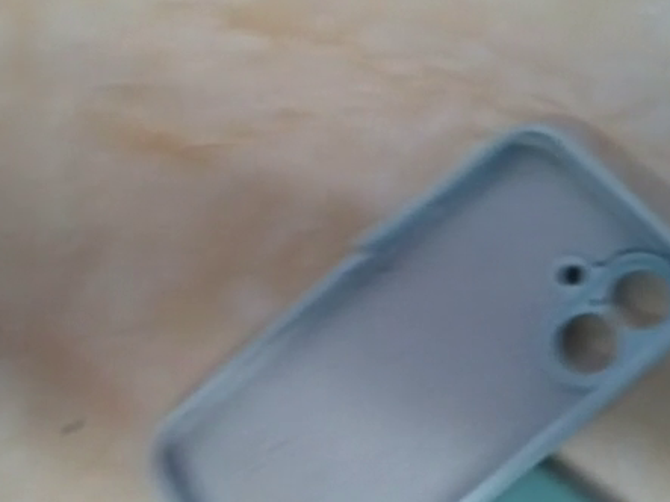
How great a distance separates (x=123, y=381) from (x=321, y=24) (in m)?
0.14

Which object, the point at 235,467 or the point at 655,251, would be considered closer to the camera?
the point at 655,251

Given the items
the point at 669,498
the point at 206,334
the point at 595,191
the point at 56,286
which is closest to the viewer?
the point at 669,498

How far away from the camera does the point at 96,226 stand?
0.869ft

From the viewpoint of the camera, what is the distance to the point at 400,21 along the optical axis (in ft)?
0.81

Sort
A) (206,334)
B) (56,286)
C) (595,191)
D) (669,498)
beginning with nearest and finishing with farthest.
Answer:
1. (669,498)
2. (595,191)
3. (206,334)
4. (56,286)

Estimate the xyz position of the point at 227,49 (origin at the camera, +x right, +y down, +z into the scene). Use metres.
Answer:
(-0.038, -0.071, 0.267)

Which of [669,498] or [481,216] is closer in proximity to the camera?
[669,498]

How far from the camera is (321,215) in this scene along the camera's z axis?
0.24 metres

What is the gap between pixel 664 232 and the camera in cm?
19.9

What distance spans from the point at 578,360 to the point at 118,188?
16.4 cm

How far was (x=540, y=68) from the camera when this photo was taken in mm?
227

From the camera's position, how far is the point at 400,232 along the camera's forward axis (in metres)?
0.23

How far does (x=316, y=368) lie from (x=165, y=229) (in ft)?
0.24

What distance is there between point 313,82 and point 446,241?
0.237 feet

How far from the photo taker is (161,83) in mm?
273

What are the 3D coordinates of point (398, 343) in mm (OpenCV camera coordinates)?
(18, 26, 218)

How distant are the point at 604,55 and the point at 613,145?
0.03 m

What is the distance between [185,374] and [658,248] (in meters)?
0.14

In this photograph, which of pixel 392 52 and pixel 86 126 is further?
pixel 86 126

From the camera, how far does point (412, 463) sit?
0.678ft

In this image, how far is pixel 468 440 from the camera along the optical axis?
20.4 cm

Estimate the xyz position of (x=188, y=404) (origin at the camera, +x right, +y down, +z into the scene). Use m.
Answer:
(-0.046, 0.048, 0.234)
